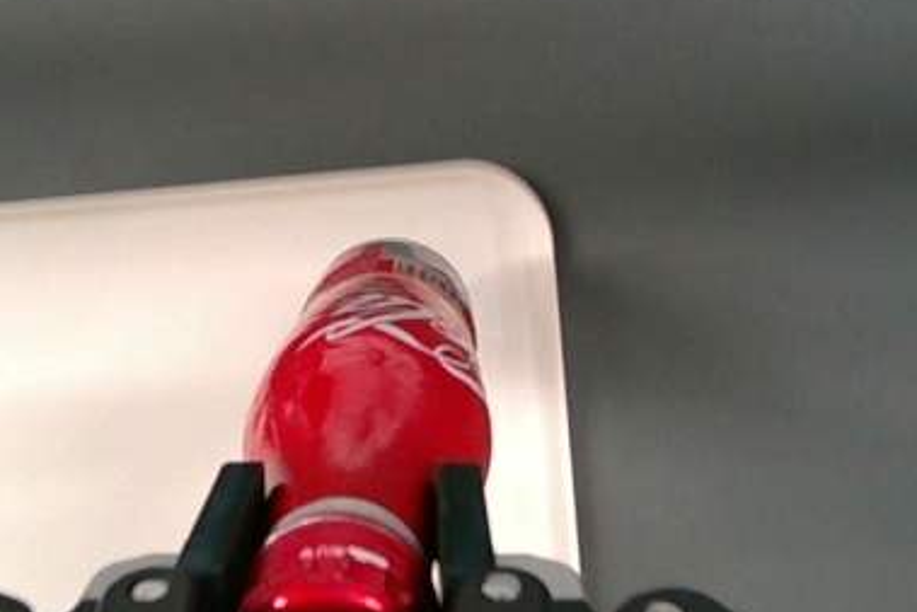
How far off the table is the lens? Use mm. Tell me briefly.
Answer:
It's 381 mm up.
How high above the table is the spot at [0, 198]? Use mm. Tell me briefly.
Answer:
It's 0 mm up.
